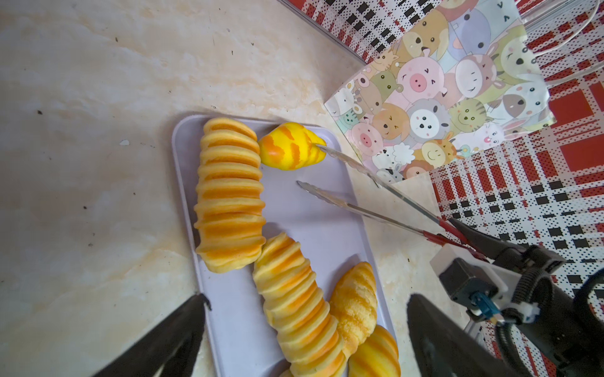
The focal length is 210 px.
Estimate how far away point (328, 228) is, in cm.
33.0
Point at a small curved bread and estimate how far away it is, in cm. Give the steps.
Pixel: (291, 147)
Endpoints: (285, 123), (298, 168)
Span in pixels = sqrt((298 - 285)**2 + (168 - 123)**2) = 47 px
Real span ~ 5.9 cm
Distance = focal length * real span / span in pixels = 210 * 5.9 / 47 = 26.4 cm
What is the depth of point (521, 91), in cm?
27.1
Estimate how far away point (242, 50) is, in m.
0.312
